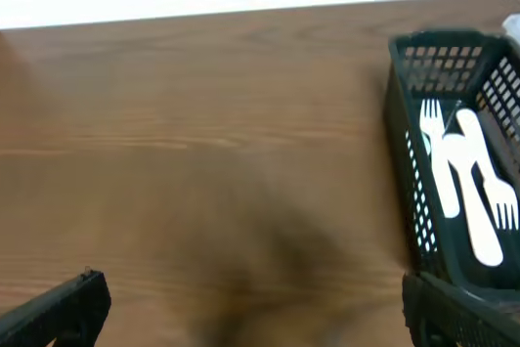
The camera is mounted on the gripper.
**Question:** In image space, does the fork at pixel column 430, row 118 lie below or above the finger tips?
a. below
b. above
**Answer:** b

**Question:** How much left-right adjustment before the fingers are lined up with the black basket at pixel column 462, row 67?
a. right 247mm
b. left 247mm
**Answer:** a

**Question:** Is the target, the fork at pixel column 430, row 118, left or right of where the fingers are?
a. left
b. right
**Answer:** b

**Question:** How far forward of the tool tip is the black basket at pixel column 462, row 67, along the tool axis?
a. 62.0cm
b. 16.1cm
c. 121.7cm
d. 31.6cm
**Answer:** d

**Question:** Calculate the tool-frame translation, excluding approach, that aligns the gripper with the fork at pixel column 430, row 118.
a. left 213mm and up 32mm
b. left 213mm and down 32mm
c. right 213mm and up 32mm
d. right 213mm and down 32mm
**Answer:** d

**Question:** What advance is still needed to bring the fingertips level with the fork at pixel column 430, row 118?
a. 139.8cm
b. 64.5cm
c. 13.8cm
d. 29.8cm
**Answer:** d

